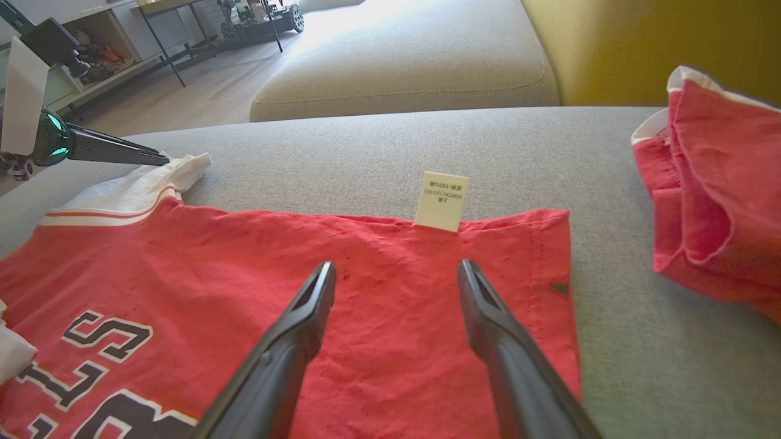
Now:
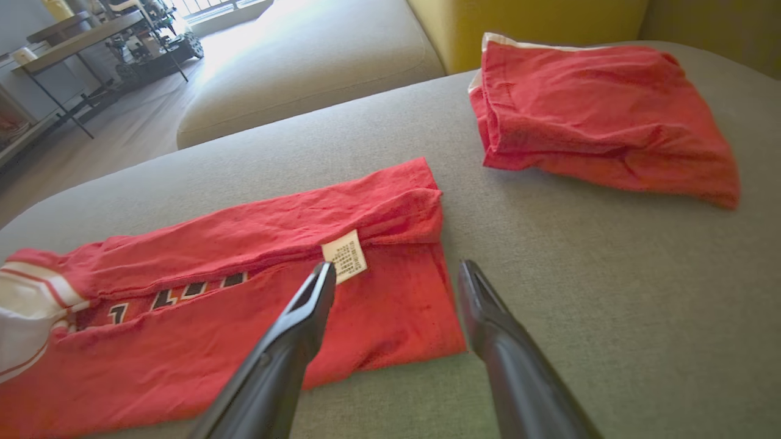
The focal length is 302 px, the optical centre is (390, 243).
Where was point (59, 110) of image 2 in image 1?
[162, 53]
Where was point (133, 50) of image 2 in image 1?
[241, 12]
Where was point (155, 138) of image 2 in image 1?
[238, 100]
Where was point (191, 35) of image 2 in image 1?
[296, 8]
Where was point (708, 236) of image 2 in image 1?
out of view
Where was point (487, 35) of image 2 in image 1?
[683, 71]
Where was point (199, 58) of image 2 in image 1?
[297, 32]
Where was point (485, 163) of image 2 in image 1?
[665, 272]
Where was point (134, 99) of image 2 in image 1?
[230, 58]
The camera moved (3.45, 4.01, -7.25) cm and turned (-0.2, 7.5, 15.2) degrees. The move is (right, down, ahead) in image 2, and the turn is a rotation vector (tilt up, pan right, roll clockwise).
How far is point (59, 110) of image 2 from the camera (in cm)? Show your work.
Same point in image 1: (162, 53)
Lens distortion: too large to triangulate
Depth ≈ 196.4 cm
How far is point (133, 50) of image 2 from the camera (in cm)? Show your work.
Same point in image 1: (241, 12)
Lens distortion: too large to triangulate
Depth ≈ 231.3 cm
